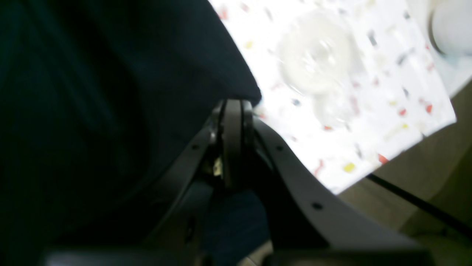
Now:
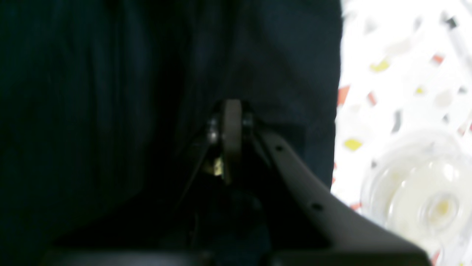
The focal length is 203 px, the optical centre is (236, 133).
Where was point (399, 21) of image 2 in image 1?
out of view
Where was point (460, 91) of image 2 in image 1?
out of view
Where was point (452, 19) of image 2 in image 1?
out of view
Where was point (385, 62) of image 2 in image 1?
out of view
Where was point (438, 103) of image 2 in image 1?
out of view
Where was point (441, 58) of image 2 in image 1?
out of view
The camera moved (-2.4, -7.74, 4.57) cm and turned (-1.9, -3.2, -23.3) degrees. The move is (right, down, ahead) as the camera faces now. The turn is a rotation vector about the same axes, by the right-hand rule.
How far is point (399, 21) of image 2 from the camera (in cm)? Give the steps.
In image 1: out of view, so can't triangulate
Depth ≈ 12.1 cm
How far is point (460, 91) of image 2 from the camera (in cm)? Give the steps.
In image 1: out of view, so can't triangulate
Depth ≈ 12.8 cm
